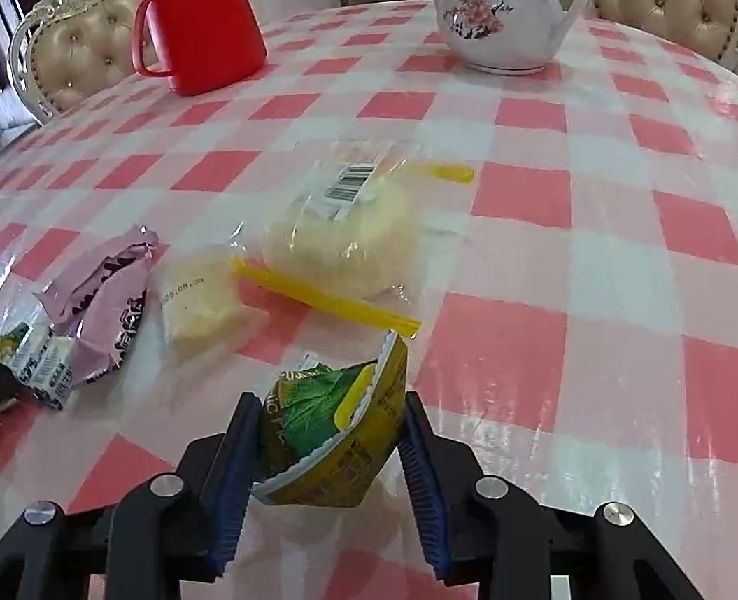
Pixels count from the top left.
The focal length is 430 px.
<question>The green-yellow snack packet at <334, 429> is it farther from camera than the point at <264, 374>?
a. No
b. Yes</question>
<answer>a</answer>
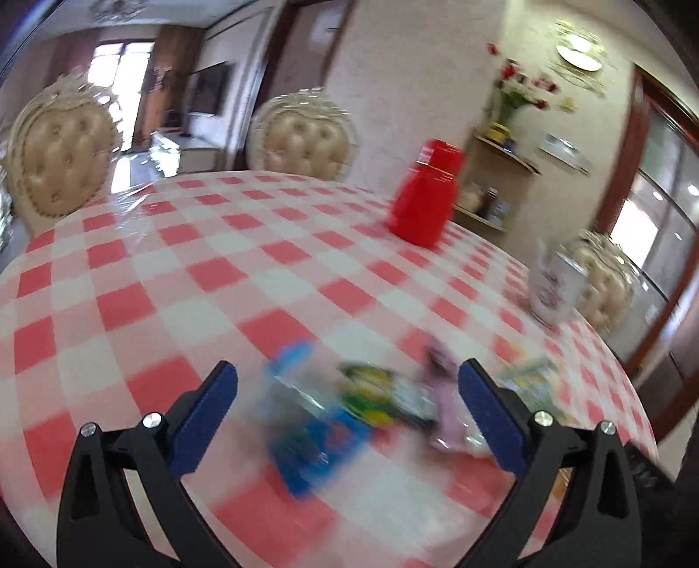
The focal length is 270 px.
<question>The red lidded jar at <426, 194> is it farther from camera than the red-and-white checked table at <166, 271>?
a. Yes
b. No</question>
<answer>a</answer>
